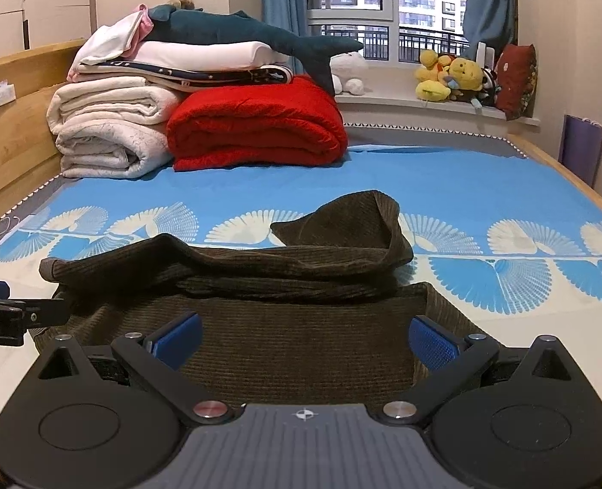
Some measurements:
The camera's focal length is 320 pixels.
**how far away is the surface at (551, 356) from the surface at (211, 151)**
103.3 cm.

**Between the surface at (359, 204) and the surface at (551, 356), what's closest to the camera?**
The surface at (551, 356).

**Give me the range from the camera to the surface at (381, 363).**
38.0 cm.

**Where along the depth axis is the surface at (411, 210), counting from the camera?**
71.5 cm.

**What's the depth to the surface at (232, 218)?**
73.1 cm.

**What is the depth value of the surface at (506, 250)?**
56.1 cm.

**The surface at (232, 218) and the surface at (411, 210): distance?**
41.2 cm.

